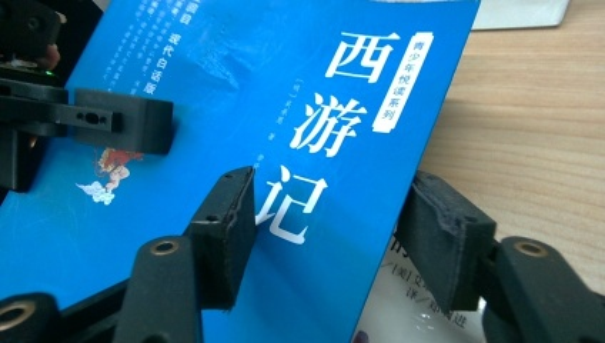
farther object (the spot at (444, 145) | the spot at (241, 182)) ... The spot at (444, 145)
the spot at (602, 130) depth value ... 0.122 meters
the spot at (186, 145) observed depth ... 0.151 meters
